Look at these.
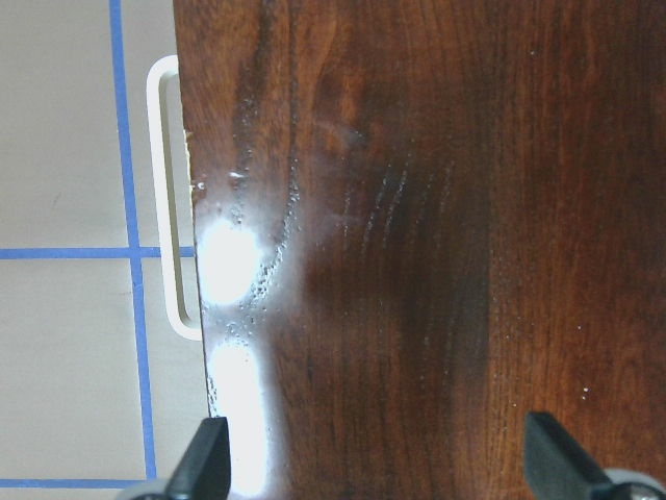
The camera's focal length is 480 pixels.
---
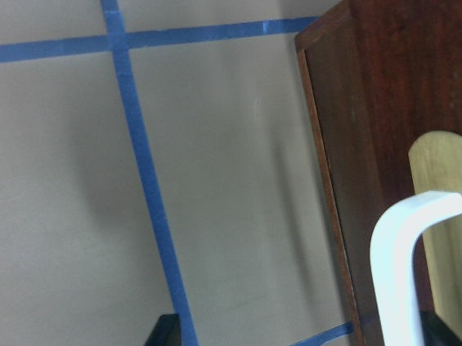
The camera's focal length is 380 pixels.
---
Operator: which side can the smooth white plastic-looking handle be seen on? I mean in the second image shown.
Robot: right
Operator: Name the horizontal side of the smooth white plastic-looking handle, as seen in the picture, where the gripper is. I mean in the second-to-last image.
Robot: right
